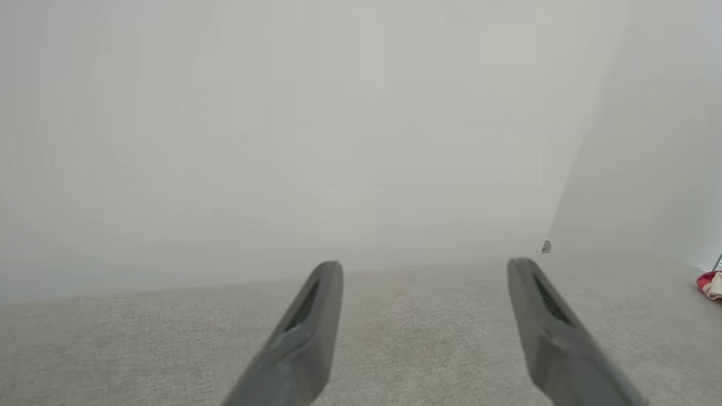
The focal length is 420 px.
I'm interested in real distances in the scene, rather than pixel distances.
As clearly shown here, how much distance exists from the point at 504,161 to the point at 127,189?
466mm

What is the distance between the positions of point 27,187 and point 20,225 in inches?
1.41

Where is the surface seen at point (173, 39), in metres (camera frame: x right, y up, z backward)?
(-0.160, 0.142, -0.385)

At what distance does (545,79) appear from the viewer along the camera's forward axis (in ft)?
1.839

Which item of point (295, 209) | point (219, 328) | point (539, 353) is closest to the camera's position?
point (539, 353)

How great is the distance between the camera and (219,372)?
0.256 m

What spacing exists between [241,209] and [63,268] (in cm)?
16.6

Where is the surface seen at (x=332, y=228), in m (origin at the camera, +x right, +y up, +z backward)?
(-0.035, -0.031, -0.530)

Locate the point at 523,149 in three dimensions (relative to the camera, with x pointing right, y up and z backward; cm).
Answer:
(24.3, 8.3, -60.1)

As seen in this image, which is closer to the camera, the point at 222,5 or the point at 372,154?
the point at 222,5

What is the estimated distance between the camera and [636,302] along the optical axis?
0.374 metres

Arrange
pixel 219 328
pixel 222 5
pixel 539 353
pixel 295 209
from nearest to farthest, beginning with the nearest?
pixel 539 353
pixel 219 328
pixel 222 5
pixel 295 209

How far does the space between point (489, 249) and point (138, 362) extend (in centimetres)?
52.5

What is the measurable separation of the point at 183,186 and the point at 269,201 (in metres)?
0.086

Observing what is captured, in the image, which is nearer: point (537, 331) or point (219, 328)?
point (537, 331)

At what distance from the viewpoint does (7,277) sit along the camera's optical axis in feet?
1.338

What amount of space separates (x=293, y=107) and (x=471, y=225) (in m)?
0.324

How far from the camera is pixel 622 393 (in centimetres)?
5.8

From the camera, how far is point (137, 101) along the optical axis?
0.396 m

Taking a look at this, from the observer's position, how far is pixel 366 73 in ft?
1.527

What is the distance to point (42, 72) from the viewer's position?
361 millimetres

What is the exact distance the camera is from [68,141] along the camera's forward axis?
15.29 inches

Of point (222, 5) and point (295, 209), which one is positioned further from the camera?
point (295, 209)
